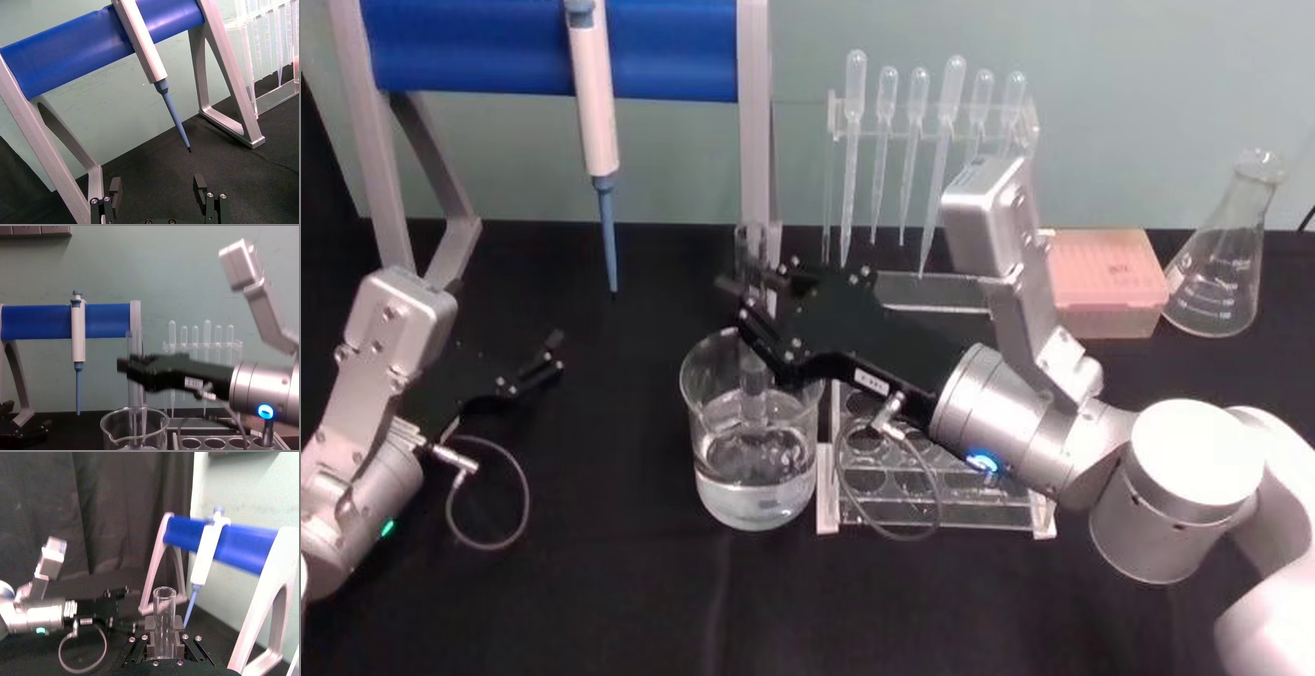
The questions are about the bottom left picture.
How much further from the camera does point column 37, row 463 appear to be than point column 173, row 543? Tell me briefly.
112 mm more distance.
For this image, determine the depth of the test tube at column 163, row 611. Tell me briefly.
Approximately 142 mm.
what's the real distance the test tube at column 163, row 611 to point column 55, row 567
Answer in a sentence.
I'd say 173 mm.
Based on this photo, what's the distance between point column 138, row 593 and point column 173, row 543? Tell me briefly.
Estimated: 147 mm.
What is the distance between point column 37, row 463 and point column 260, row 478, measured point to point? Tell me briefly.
Best guess: 719 mm.
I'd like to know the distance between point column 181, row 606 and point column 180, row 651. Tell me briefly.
roughly 449 mm
